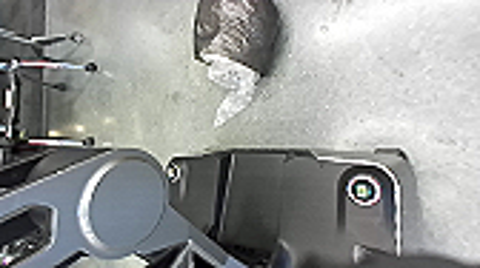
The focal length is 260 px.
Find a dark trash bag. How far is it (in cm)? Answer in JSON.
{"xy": [238, 27], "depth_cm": 81.1}
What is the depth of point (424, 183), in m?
0.660
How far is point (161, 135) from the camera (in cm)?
126.3
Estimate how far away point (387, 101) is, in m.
0.725
